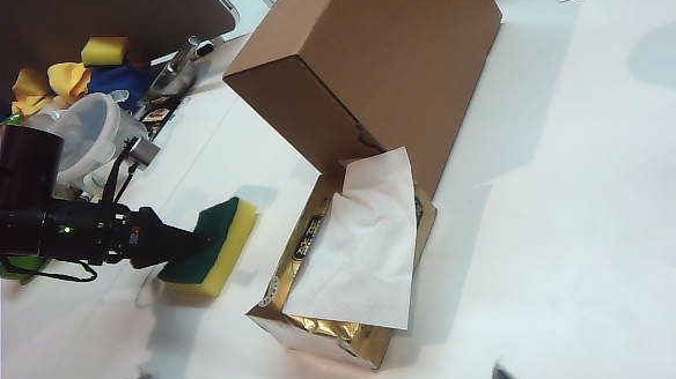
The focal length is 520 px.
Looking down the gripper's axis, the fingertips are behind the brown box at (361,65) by 0.30 metres.
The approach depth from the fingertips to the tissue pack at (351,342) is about 0.17 metres.
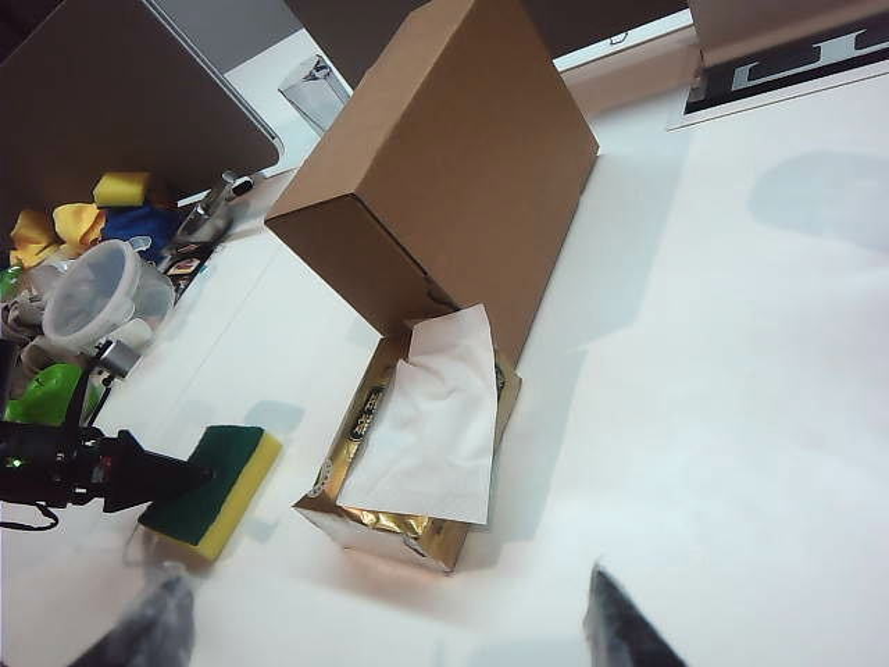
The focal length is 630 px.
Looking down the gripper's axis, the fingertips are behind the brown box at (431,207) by 0.30 metres.
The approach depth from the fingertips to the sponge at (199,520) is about 0.27 metres.
